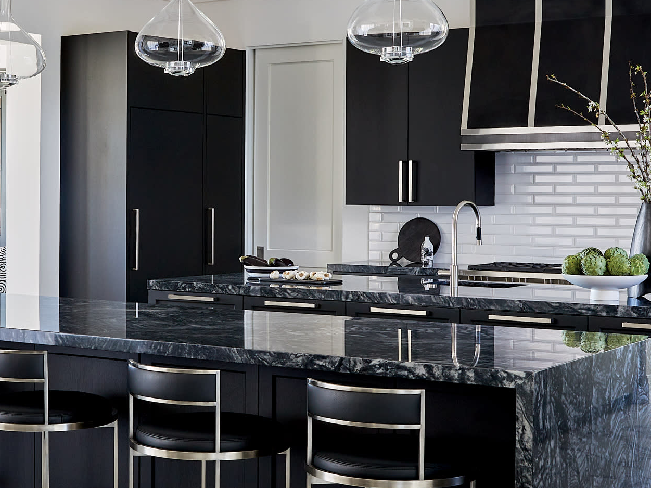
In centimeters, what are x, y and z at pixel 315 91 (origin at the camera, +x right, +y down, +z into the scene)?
(-8, -118, 905)

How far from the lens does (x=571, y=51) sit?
7.51m

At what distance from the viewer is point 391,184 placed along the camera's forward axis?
8.29m

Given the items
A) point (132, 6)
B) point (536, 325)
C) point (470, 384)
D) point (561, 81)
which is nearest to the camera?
point (470, 384)

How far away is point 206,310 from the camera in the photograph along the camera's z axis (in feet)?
15.6

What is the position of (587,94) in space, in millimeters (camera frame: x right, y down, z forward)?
(1633, -932, 7466)

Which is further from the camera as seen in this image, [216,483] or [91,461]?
[91,461]

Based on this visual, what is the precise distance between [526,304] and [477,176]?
2.94 meters

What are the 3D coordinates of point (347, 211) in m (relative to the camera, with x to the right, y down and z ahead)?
(0.17, -0.25, 8.86)

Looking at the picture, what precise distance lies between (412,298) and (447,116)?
2.78 metres

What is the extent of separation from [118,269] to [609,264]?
359 centimetres

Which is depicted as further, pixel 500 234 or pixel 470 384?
pixel 500 234

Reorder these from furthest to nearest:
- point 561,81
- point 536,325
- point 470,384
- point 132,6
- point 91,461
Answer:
point 132,6
point 561,81
point 536,325
point 91,461
point 470,384

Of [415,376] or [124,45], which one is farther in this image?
[124,45]

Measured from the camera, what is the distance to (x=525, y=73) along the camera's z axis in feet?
25.1

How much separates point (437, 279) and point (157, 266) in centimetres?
228

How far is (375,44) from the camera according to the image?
12.6ft

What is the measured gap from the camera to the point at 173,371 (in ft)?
11.0

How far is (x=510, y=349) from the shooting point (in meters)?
3.55

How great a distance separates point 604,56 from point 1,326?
4697mm

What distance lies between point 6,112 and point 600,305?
4.67 metres

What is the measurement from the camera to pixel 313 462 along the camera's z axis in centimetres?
314

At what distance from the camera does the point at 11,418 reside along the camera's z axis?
12.1ft
